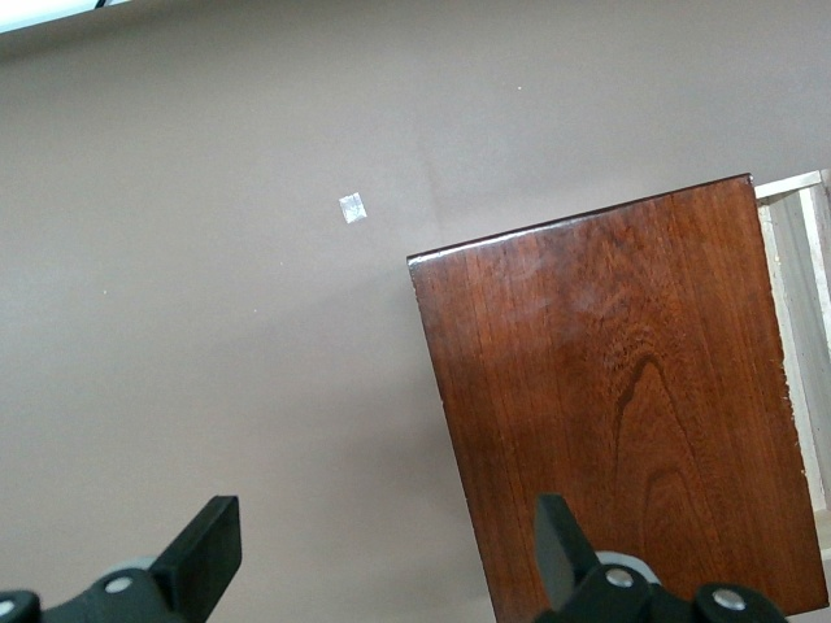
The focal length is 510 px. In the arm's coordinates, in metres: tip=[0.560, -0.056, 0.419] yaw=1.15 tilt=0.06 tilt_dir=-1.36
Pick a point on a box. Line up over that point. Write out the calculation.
Box: at (623, 390)
Going straight down, the gripper lands at: (429, 325)
Gap right in the image ≈ 0.153 m
Gap up in the image ≈ -0.021 m
Image right, in the arm's axes = (cos(yaw), sin(yaw)) = (cos(1.15), sin(1.15)) = (0.408, 0.913)
Image up, in the arm's axes = (-sin(yaw), cos(yaw)) = (-0.913, 0.408)
Move = gap right × image right + gap up × image up = 0.153 × (0.408, 0.913) + (-0.021) × (-0.913, 0.408) = (0.082, 0.131) m
Goal = tip + move = (0.560, -0.056) + (0.082, 0.131) = (0.642, 0.075) m
Distance to move = √(0.082² + 0.131²) = 0.155 m
Lined up to begin with (within 0.02 m)? 0.155 ≥ 0.02, so no
